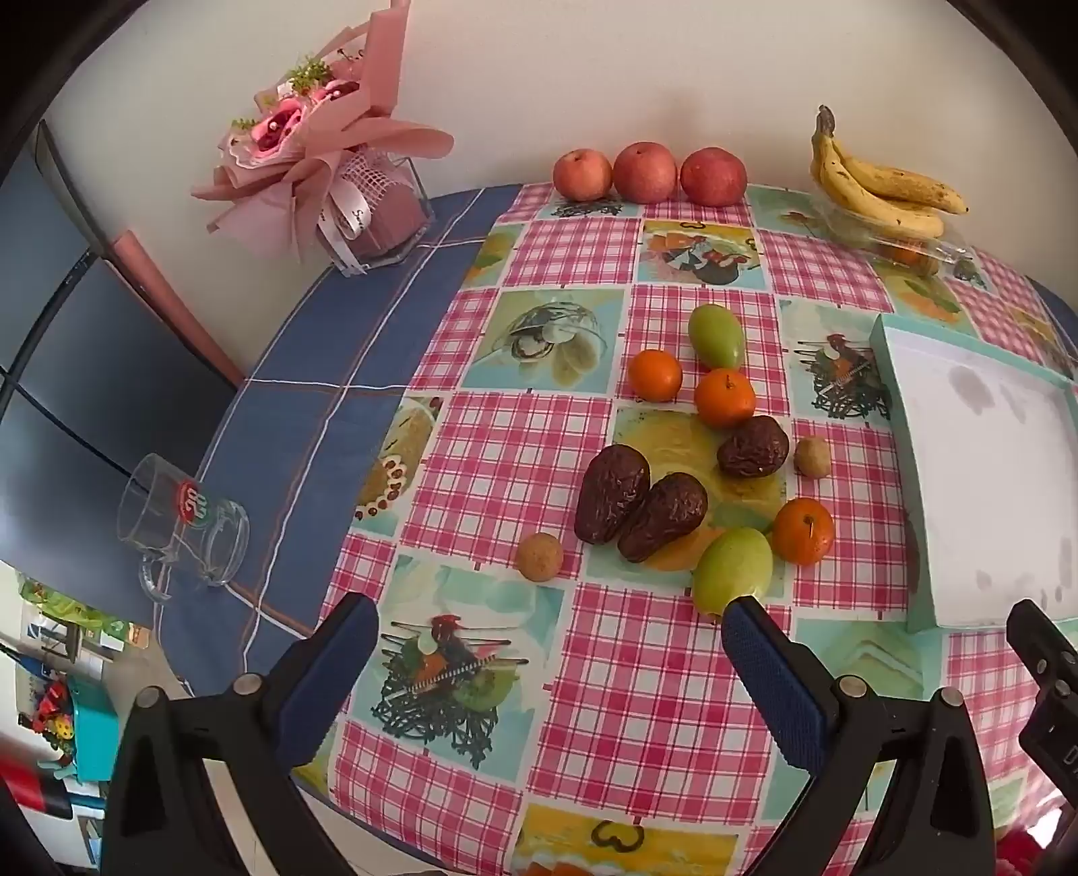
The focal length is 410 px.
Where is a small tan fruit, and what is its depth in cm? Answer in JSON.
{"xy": [814, 454], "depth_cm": 20.5}
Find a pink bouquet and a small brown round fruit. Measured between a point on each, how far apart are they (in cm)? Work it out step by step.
Pink bouquet: at (308, 172), depth: about 26.5 cm
Small brown round fruit: at (540, 554), depth: about 21.7 cm
Difference across the image: about 39.6 cm
Depth difference = 26.5 - 21.7 = 4.8 cm
Distance = sqrt(difference across the image^2 + depth difference^2) = sqrt(39.6^2 + 4.8^2) = 39.9 cm
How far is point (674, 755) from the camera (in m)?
0.166
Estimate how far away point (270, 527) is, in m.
0.298
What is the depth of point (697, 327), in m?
0.255
